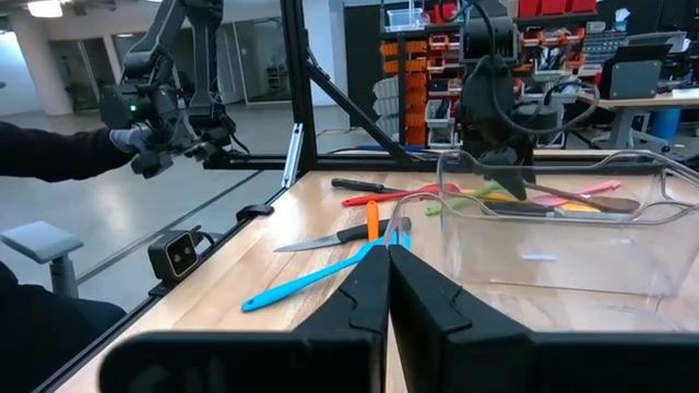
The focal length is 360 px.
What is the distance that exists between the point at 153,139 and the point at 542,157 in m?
0.79

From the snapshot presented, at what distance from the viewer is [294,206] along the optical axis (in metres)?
0.63

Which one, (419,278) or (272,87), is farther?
(272,87)

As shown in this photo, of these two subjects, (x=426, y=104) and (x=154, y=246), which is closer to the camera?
(x=154, y=246)

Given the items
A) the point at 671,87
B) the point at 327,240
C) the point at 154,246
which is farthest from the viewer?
the point at 671,87

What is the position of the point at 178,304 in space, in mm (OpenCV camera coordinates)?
(-194, 120, 386)

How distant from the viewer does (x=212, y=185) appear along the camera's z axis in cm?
354.0

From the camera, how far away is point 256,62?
16.129 ft

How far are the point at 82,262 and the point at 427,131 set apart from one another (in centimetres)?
253.8

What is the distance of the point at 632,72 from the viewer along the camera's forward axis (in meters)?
1.90

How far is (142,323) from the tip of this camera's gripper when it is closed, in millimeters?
357

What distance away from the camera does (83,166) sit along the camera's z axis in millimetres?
661

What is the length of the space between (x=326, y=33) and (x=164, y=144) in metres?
4.25

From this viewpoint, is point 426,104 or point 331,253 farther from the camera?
point 426,104

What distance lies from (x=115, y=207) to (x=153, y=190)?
1.388 ft

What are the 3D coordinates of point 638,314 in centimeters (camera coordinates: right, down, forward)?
(26.8, 11.2, 32.3)

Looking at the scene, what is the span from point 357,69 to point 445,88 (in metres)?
1.57

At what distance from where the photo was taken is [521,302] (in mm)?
350

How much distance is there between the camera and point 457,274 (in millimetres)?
392

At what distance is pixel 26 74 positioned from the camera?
14.603 feet

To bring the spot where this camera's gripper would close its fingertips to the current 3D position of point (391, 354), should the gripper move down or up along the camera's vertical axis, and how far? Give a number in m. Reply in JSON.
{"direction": "down", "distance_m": 0.118}

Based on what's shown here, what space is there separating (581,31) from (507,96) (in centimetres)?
214.7

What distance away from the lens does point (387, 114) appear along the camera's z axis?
306.9 cm

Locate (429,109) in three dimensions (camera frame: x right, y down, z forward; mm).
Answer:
(535, -603, 2432)

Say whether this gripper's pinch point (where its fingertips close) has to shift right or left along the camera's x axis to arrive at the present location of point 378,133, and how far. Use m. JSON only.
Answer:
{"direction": "right", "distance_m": 0.044}

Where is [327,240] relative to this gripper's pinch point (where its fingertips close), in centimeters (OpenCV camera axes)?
(-4.8, 4.5, 39.1)

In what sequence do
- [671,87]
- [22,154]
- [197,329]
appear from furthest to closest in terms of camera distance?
[671,87], [22,154], [197,329]
